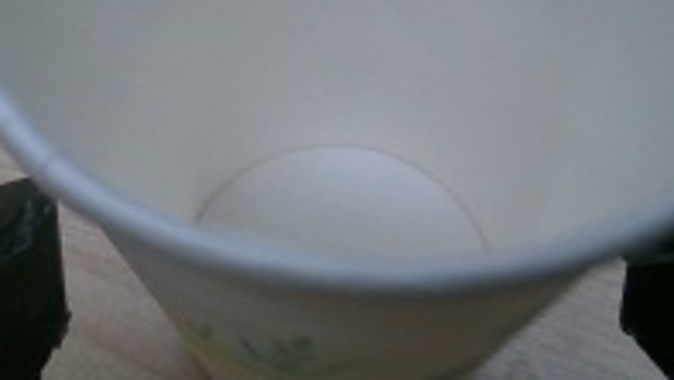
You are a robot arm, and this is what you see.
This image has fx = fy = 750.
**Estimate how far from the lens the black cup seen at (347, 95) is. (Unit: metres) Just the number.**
No black cup visible

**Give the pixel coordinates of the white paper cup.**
(378, 8)

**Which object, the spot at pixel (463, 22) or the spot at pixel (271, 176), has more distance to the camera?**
spot at pixel (271, 176)

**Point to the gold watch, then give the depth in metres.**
Not in frame

